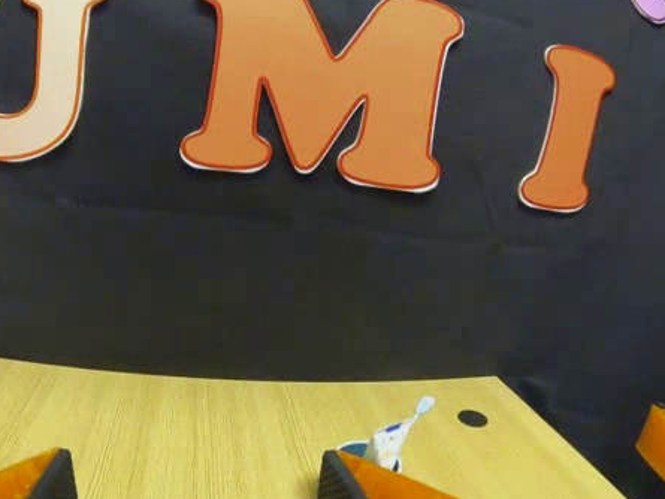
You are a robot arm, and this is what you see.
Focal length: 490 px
Question: Please compute the straight-line distance between the point at [390, 102] and the point at [446, 423]. Measure in centimetres. Return JSON.
Answer: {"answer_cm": 44.4}

Question: Measure how far the point at [271, 292] and the point at [202, 120] are from each other. Measure in centimetres. Return JSON.
Answer: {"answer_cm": 22.4}

Question: Could you tell me how far apart the point at [513, 200] and the point at [416, 156] really are in centimetres? Return JSON.
Answer: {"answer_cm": 15.3}

Question: Distance of the point at [390, 102] from the lens in centimetres? Return JSON.
Answer: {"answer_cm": 47.8}

Question: So is the point at [452, 359] further from the camera than 30 cm, would you say? Return JSON.
Answer: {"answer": true}

